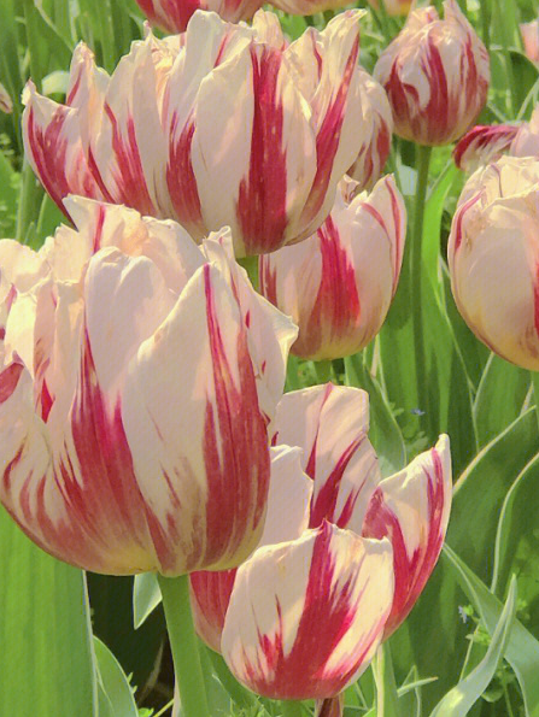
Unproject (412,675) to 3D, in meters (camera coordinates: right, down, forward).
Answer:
(0.15, 0.34, 1.97)

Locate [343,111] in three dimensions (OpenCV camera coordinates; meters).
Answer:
(0.05, -0.18, 1.29)

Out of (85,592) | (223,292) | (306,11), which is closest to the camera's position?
(223,292)

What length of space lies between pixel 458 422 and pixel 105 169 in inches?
50.4

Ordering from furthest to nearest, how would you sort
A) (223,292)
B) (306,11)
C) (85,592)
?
(306,11) → (85,592) → (223,292)

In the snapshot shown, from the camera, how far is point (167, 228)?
841 mm

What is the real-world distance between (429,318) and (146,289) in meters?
1.70

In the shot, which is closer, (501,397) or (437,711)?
(437,711)

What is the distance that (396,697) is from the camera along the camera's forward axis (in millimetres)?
1564

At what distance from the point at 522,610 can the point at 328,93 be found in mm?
1003

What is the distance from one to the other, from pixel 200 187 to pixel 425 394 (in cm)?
127

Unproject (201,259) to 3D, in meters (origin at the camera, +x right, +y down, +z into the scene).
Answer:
(-0.03, -0.05, 0.83)

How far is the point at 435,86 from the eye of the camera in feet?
7.04

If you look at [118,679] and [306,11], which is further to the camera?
[306,11]

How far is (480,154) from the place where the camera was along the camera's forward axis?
1980 millimetres

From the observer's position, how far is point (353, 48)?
50.2 inches

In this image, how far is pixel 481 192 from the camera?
1359 millimetres

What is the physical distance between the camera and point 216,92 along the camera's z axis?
121 centimetres

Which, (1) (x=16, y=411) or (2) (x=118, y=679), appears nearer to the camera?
(1) (x=16, y=411)

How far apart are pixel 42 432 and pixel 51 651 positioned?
0.78 m

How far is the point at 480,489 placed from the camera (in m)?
2.12

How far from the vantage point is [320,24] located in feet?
8.83

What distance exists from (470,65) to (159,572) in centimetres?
139
